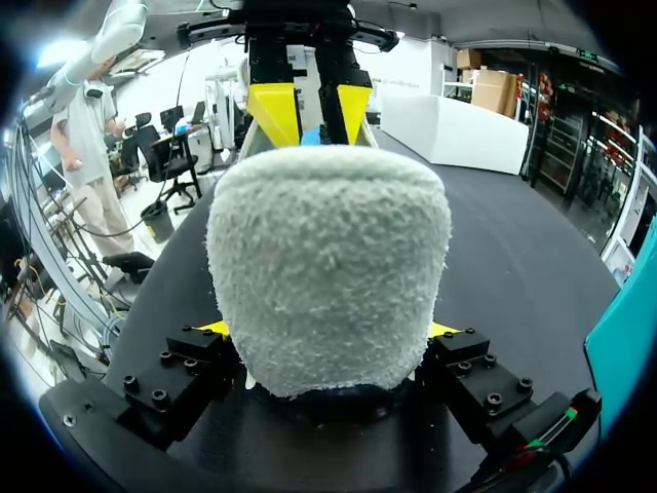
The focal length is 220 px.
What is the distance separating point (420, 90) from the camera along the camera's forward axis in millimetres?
3522

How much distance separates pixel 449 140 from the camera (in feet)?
1.150

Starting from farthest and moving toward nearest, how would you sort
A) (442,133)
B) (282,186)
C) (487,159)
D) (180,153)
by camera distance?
(180,153) > (487,159) > (442,133) > (282,186)

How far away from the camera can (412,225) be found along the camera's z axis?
0.047 metres

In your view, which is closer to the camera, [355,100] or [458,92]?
[355,100]

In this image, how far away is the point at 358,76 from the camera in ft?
0.330

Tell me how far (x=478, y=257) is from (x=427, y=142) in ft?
1.009

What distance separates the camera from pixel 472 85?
2.620 meters

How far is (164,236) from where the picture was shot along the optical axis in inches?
55.45

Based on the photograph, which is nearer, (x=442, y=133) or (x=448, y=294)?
(x=448, y=294)

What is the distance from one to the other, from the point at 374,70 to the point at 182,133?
3.806 metres

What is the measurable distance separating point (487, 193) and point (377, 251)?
36.1cm

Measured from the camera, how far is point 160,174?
152.8 cm

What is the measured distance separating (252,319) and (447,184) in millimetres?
346

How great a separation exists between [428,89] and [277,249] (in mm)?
5250

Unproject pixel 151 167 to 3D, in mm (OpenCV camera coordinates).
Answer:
(-1720, -717, 1469)

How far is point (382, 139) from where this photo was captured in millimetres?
539

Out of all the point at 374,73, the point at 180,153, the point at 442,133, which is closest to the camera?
the point at 442,133

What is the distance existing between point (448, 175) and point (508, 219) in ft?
0.484

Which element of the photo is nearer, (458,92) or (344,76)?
(344,76)

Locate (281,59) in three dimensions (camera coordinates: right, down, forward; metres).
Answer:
(-0.028, -0.105, 0.089)

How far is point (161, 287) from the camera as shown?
15.0cm

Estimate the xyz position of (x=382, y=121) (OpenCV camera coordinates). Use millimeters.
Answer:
(174, -404, 633)
